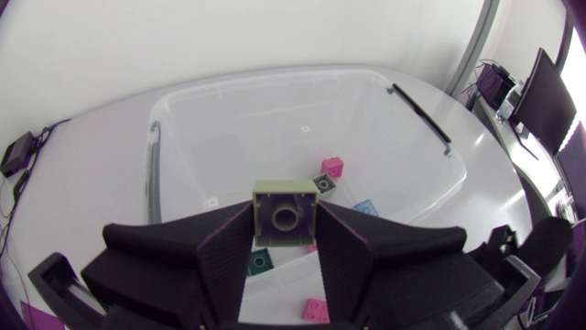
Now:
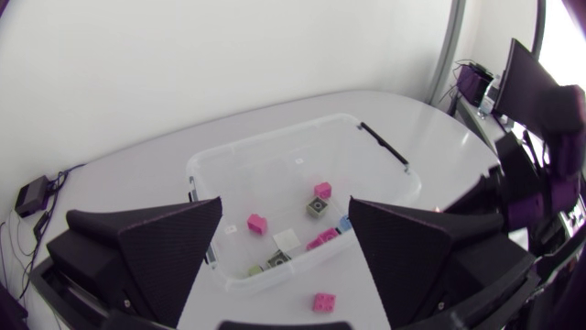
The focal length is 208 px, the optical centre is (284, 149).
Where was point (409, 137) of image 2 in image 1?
hidden
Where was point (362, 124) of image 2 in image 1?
[394, 86]
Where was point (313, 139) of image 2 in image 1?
[329, 96]
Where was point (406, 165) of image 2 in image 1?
[447, 144]
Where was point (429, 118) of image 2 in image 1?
[448, 110]
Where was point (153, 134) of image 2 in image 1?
[143, 87]
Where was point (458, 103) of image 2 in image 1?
[476, 102]
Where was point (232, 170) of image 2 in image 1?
[215, 120]
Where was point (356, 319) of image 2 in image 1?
out of view
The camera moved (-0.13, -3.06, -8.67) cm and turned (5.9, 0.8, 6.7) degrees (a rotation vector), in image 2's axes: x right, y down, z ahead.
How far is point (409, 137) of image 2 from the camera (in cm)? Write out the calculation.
In image 1: hidden, so can't triangulate
Depth ≈ 60.5 cm
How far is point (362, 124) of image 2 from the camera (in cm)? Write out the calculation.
In image 1: (394, 86)
Lens distortion: too large to triangulate
Depth ≈ 32.9 cm
